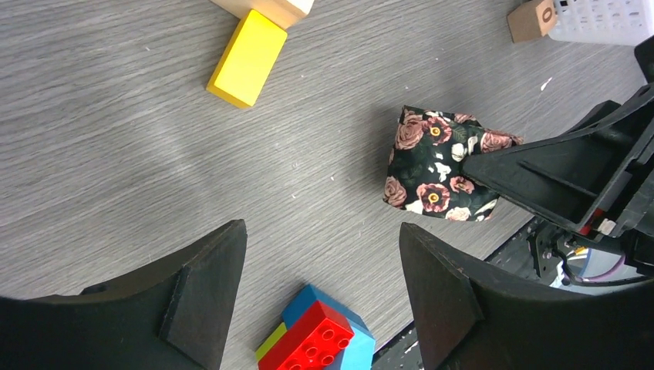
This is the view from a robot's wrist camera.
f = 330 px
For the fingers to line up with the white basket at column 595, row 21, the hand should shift 264 mm to the right.
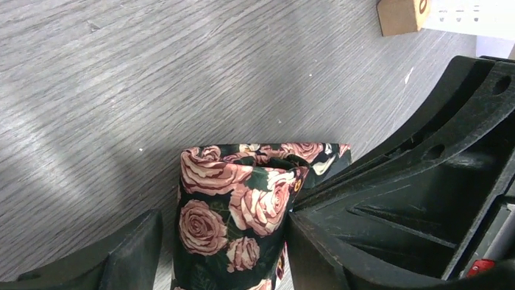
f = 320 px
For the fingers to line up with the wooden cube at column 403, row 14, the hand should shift 149 mm to the right.
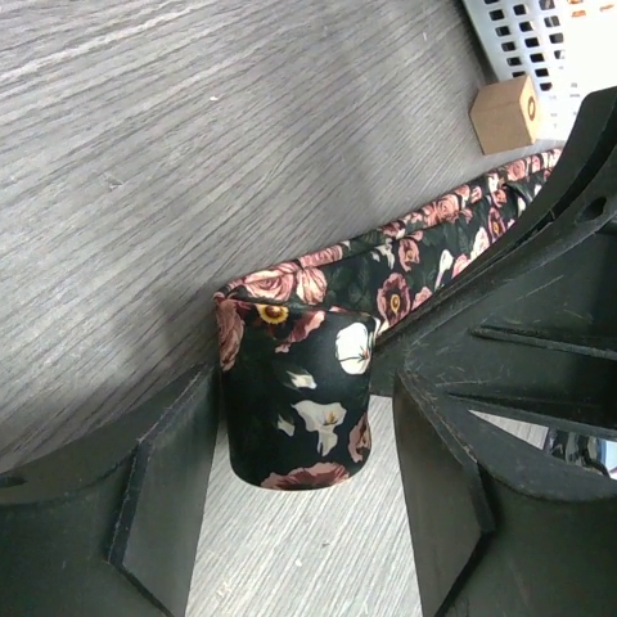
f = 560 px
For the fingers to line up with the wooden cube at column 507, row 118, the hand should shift 114 mm to the right.
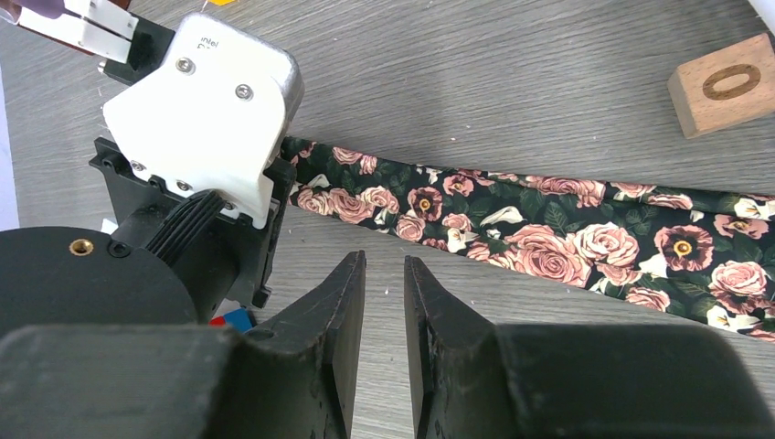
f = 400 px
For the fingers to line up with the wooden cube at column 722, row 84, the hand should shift 137 mm to the right.
